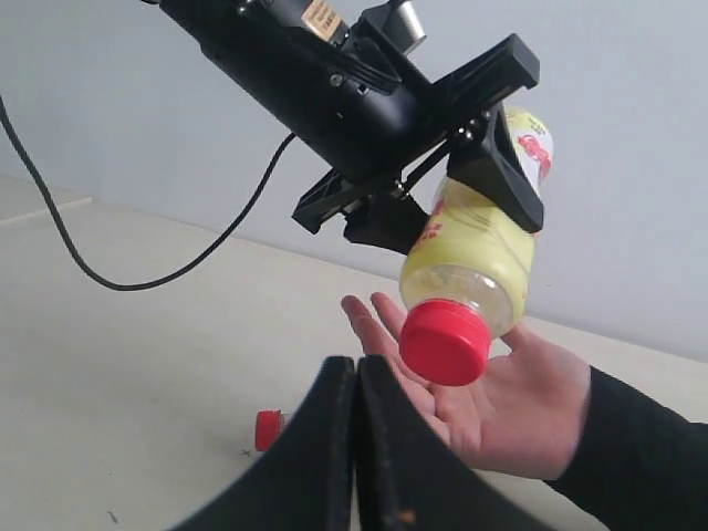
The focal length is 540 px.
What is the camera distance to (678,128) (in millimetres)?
575

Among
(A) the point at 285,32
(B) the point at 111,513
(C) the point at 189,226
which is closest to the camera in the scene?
(A) the point at 285,32

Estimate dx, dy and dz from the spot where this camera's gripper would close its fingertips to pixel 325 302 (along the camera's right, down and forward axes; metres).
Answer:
(-0.034, 0.039, 0.542)

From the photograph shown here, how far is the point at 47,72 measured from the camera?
0.898m

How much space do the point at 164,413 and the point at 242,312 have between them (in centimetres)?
17.9

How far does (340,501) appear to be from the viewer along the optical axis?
0.219ft

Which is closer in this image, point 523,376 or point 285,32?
point 285,32

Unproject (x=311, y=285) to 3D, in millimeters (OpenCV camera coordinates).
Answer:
(-53, 55, 700)

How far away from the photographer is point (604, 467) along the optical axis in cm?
29.3

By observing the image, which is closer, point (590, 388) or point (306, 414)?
point (306, 414)

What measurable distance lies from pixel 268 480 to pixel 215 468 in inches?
14.78

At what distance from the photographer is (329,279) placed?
0.722 metres

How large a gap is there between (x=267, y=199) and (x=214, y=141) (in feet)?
0.382

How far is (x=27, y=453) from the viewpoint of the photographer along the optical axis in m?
0.409

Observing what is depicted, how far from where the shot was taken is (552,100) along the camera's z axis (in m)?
0.614

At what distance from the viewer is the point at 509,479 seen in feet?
1.379

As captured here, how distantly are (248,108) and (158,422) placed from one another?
0.461 meters

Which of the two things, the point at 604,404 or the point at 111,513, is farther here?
the point at 111,513

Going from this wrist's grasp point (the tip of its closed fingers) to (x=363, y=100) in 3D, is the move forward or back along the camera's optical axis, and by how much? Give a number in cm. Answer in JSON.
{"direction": "forward", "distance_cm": 13.9}

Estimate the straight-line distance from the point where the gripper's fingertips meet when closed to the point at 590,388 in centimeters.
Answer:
23.8

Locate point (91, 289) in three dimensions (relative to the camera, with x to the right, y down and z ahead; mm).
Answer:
(-310, 55, 651)

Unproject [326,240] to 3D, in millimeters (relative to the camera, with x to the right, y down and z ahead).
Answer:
(-38, -3, 796)

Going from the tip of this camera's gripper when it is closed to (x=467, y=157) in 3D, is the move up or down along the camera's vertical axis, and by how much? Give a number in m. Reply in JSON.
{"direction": "up", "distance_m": 0.074}

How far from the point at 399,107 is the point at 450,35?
41.4cm

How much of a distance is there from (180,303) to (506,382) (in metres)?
0.420

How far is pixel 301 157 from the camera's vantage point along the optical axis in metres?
0.762

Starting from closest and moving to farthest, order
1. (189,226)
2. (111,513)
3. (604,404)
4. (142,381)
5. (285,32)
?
(285,32)
(604,404)
(111,513)
(142,381)
(189,226)
